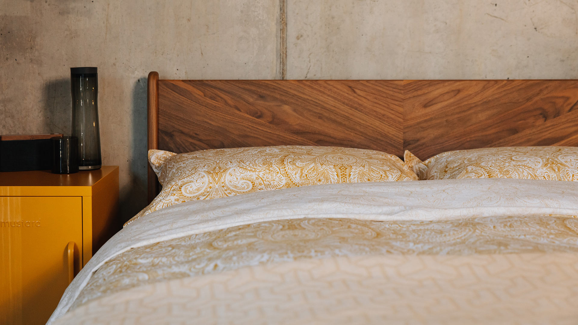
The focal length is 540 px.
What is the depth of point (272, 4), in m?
1.716
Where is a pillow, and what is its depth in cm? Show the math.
Position in the image: (266, 171)
Endpoints: (159, 178), (402, 162)
Apparent span = √((402 − 159)² + (178 − 162)²) = 244 px
Real span ≈ 62.3 cm
Distance from the camera = focal length × real span ÷ apparent span = 540 × 62.3 ÷ 244 = 137.9 cm
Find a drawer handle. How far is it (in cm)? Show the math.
Position in the image: (73, 261)
Endpoints: (71, 281), (73, 242)
Apparent span = √((73 − 71)² + (281 − 242)²) = 39 px
Real span ≈ 10.1 cm
Distance from the camera = focal length × real span ÷ apparent span = 540 × 10.1 ÷ 39 = 139.8 cm
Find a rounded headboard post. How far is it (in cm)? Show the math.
Position in the image: (152, 131)
Endpoints: (149, 202), (152, 71)
Apparent span = √((152 − 149)² + (202 − 71)²) = 131 px
Real span ≈ 39.6 cm
Distance from the camera = focal length × real span ÷ apparent span = 540 × 39.6 ÷ 131 = 163.2 cm
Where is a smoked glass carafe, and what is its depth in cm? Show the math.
Position in the image: (85, 116)
Endpoints: (82, 67), (89, 168)
Apparent span = √((89 − 82)² + (168 − 67)²) = 101 px
Real span ≈ 29.2 cm
Distance from the camera = focal length × real span ÷ apparent span = 540 × 29.2 ÷ 101 = 156.1 cm
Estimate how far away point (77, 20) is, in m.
1.680
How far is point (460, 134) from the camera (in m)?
1.689
